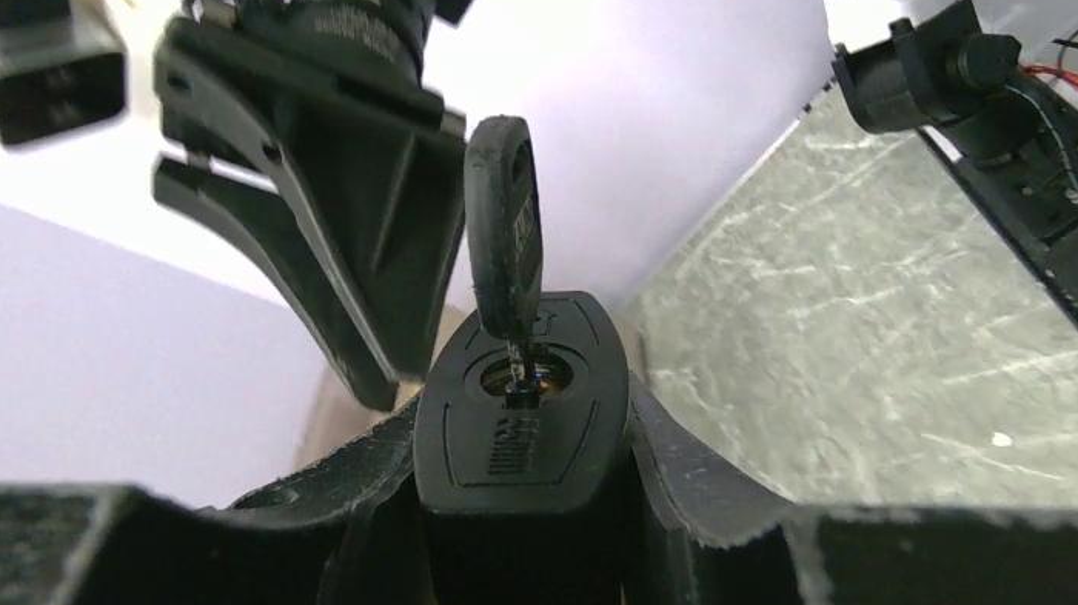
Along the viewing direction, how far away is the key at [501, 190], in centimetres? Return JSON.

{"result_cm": 8.3}

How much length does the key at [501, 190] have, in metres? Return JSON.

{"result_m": 0.039}

